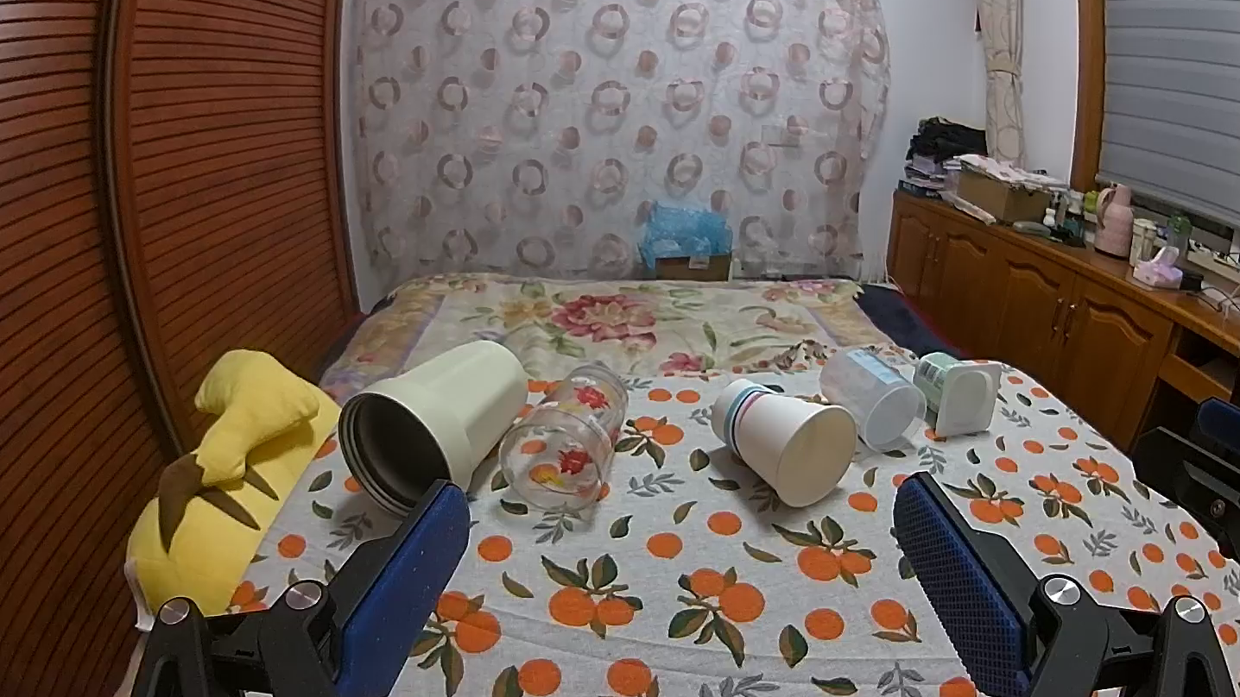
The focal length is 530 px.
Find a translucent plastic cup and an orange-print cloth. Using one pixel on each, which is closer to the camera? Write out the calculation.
Translucent plastic cup: pixel (556, 467), depth ~ 35.2 cm
Orange-print cloth: pixel (686, 670), depth ~ 21.7 cm
Compare the depths: 21.7 < 35.2
Closer to the camera: orange-print cloth
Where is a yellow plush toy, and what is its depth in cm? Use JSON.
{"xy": [254, 398], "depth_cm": 45.1}
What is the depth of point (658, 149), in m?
2.126
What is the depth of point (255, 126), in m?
0.721
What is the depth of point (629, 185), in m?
2.165
